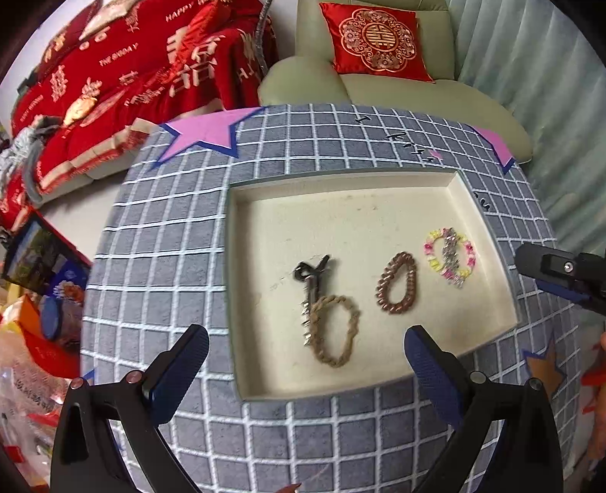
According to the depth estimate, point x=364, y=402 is 17.2 cm from the camera.
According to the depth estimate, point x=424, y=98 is 61.4 cm from the camera.
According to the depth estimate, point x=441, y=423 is 15.4 cm from the camera.
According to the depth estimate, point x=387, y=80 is 66.4 cm from the camera.
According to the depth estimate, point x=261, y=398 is 15.3 cm from the camera.
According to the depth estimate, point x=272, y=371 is 18.5 cm from the camera.
